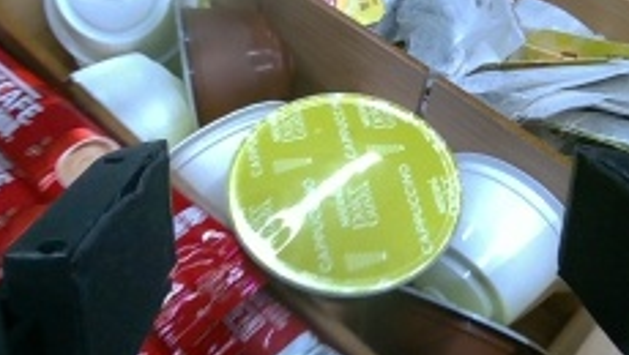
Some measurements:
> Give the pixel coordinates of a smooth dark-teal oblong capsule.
I can't spot any smooth dark-teal oblong capsule.
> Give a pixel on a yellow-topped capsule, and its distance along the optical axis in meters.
(x=343, y=192), 0.130m
